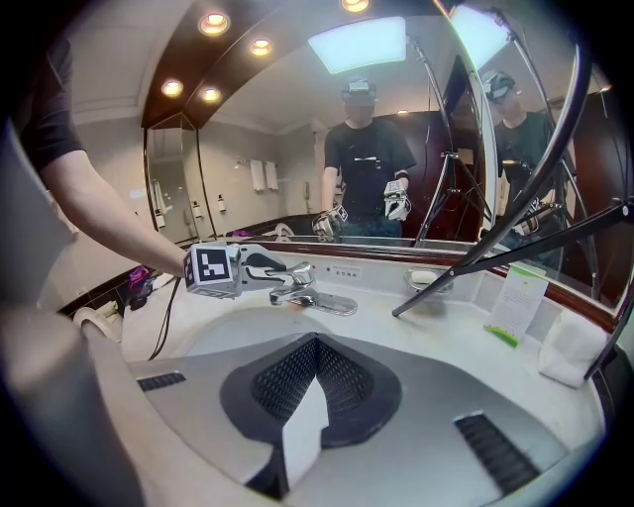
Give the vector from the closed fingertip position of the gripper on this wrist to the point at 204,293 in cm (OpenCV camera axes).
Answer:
(-18.2, 0.9, 10.4)

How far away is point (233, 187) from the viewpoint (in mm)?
1380

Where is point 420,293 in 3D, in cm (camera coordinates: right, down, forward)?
(17.7, 6.5, 22.8)

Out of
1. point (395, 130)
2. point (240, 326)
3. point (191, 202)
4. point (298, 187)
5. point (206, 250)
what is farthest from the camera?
point (298, 187)

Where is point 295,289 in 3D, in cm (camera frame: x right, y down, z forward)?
(-5.5, 8.0, 35.3)

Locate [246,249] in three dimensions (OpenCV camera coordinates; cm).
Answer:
(-14.6, -1.4, 28.4)

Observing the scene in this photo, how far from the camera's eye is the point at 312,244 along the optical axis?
46.1 centimetres

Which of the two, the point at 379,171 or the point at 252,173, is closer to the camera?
the point at 379,171

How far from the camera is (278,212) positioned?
1.990m

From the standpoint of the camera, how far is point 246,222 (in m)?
1.588

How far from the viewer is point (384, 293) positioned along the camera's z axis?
38.8 cm

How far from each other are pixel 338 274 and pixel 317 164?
1.775 meters

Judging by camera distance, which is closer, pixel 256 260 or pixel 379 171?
pixel 256 260

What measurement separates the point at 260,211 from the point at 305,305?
1.644m

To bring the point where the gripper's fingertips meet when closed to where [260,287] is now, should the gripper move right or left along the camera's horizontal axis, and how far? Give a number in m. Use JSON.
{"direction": "left", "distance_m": 0.116}

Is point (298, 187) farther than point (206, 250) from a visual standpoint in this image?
Yes

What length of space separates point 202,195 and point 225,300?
1273 millimetres

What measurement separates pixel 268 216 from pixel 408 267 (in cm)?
183.4

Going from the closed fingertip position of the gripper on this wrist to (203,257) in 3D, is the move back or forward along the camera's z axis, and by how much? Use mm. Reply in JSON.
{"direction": "forward", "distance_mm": 88}

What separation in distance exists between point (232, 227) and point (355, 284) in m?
1.508

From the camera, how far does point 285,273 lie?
34.6 centimetres

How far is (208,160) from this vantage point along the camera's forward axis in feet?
3.635

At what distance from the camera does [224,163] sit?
1.246 metres

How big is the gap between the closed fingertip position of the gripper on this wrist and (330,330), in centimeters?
22.9

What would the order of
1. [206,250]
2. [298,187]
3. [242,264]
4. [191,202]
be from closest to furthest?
[206,250] < [242,264] < [191,202] < [298,187]

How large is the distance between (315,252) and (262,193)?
1.603 m

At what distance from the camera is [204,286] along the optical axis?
18.7 cm
